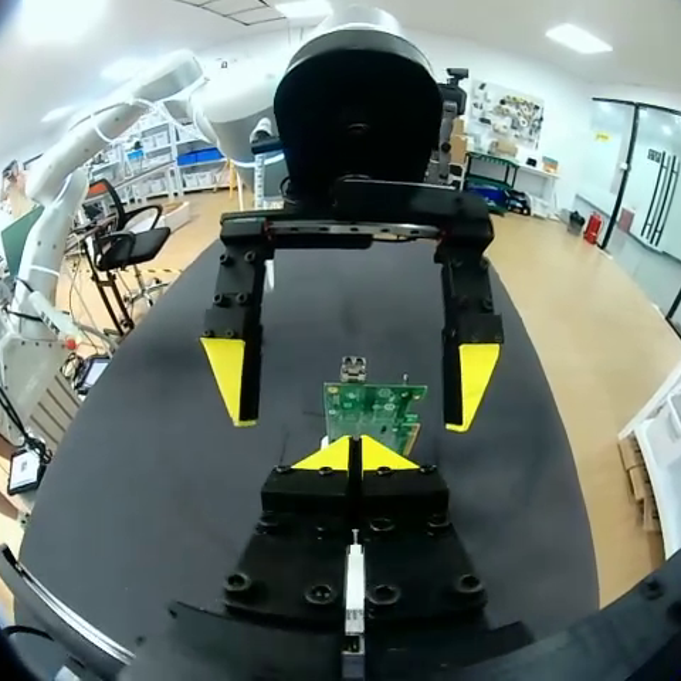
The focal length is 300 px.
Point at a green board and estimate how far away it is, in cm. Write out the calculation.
Position in the image: (375, 410)
Opposite edges: (325, 413), (417, 421)
Apparent size = √((417 − 325)² + (421 − 413)²) = 92 px
Real size ≈ 6.5 cm
Distance = focal length × real size ÷ apparent size = 300 × 6.5 ÷ 92 = 21.2 cm
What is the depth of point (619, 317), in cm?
186.8
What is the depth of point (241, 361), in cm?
11.5
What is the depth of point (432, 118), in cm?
9.7
